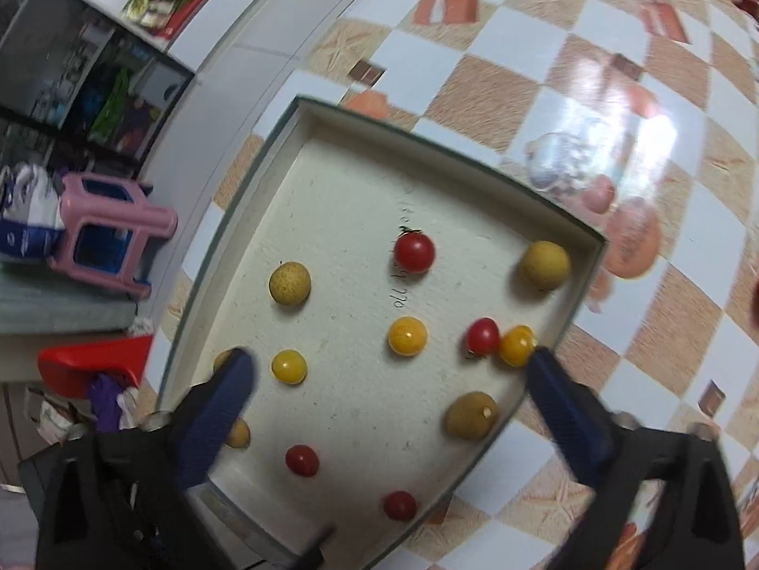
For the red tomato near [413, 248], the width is 2.3 centimetres.
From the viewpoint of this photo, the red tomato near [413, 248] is 17.4 centimetres away.
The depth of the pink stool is 79.8 centimetres.
